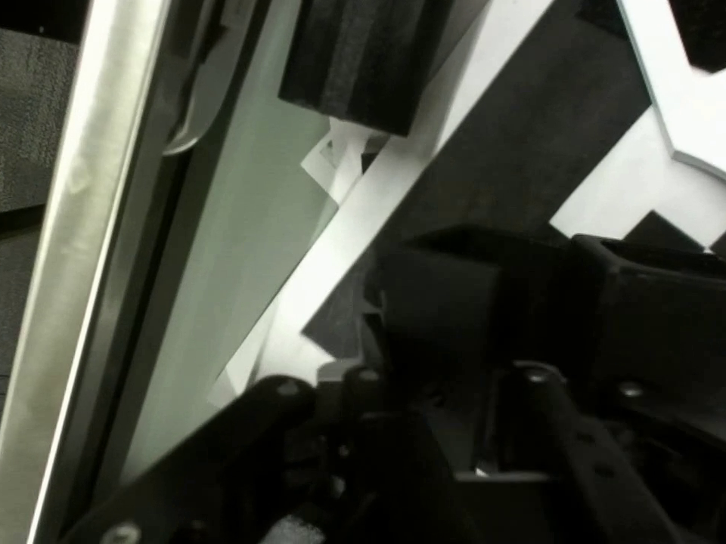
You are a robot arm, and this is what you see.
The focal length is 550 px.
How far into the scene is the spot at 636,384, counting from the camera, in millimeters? 126 millimeters, roughly.
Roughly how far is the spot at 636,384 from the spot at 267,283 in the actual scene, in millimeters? Roughly 122 millimeters in a straight line.
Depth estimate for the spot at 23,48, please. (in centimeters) About 89.9 centimeters.
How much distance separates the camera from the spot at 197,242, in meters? It's 0.201 meters away.
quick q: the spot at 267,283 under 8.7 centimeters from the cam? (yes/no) no
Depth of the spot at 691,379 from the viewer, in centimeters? Estimated at 13.1 centimeters.
